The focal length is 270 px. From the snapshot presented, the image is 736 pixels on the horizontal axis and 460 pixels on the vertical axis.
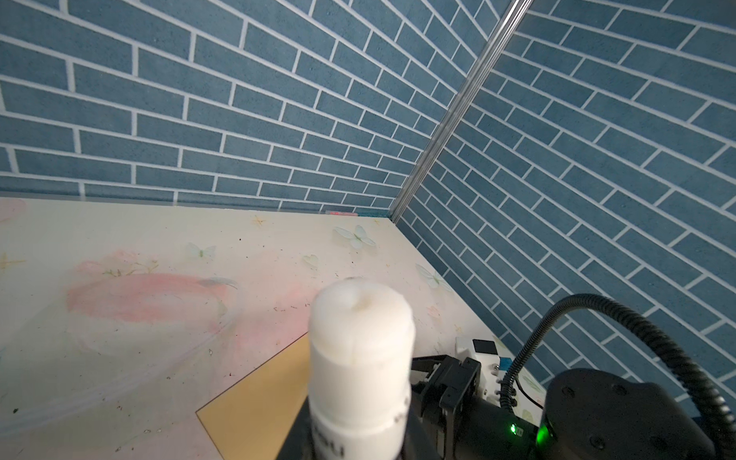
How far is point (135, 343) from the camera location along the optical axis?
10.82 inches

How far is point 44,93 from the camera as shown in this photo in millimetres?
326

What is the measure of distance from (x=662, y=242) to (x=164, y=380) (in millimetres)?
819

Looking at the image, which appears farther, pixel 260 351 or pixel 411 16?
pixel 411 16

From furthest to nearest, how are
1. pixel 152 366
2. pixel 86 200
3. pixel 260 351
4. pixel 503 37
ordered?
1. pixel 503 37
2. pixel 86 200
3. pixel 260 351
4. pixel 152 366

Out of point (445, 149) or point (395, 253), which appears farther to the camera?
point (445, 149)

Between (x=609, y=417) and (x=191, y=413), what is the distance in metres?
0.342

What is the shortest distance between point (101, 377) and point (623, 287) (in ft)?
2.760

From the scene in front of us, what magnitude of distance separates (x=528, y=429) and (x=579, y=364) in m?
0.542

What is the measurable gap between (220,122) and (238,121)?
0.029 metres

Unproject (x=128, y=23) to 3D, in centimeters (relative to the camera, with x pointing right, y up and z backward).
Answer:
(-30.2, 24.2, -33.9)

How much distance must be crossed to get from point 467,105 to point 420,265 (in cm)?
43.6

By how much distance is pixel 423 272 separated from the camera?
0.727m

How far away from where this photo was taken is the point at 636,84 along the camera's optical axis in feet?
1.837

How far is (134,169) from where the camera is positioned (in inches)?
16.87

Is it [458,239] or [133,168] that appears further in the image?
[458,239]

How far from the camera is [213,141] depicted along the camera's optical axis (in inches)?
18.71

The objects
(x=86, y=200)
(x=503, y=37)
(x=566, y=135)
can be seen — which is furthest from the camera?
(x=503, y=37)

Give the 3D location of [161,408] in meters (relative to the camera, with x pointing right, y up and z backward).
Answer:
(-0.207, -0.166, -0.243)

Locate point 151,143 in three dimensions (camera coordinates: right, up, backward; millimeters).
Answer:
(-352, 130, -423)

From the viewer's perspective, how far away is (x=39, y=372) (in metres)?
0.219

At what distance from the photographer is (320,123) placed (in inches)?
22.87

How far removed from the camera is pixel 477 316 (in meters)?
0.689
